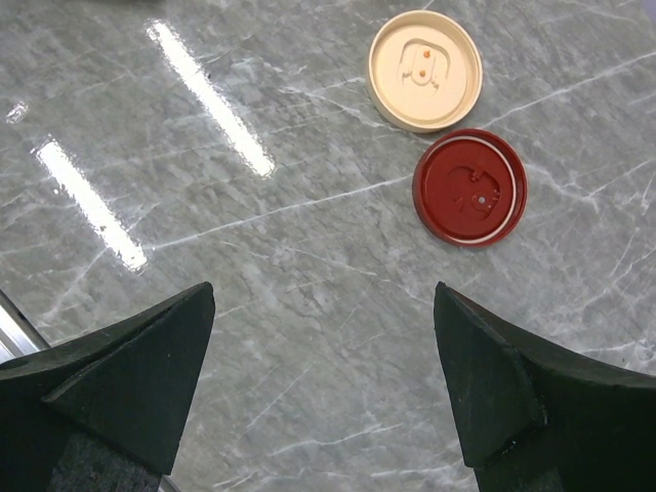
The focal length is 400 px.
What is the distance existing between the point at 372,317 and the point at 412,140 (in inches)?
7.12

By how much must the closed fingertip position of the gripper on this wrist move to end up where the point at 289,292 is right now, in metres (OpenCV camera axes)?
(-0.038, 0.028, 0.234)

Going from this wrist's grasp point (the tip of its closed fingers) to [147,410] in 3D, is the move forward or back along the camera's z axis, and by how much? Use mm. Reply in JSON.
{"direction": "back", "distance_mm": 51}

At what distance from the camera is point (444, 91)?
40.6 centimetres

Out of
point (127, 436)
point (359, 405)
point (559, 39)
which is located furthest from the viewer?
point (559, 39)

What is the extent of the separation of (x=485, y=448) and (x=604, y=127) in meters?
0.474

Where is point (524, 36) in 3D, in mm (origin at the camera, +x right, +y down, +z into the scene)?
(204, -224, 431)

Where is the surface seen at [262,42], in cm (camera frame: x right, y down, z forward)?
(-6.9, -19.2, 38.3)

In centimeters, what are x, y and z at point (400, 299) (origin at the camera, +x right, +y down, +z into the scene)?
(6.4, 5.6, 40.2)

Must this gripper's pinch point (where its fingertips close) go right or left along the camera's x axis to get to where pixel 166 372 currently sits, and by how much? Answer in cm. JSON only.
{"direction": "left", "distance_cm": 4.1}

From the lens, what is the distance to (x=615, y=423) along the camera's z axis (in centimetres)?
5.2

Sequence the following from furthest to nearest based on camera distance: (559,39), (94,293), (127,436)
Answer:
(559,39), (94,293), (127,436)

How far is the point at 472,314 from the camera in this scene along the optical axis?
0.358ft

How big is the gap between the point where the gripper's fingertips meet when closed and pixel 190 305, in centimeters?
4.7

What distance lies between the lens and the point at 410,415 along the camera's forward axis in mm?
402

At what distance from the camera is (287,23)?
38.7 cm

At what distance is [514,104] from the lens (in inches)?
16.83

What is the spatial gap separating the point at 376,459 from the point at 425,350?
118 millimetres

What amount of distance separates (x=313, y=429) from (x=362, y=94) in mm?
330

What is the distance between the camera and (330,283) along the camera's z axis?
390 millimetres

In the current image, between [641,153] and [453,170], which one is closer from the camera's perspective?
[453,170]

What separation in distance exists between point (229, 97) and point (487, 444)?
1.191 feet

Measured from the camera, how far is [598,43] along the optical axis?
0.447m

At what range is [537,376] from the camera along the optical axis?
0.073 m

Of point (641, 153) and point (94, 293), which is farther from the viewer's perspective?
point (641, 153)

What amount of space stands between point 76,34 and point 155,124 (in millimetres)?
103
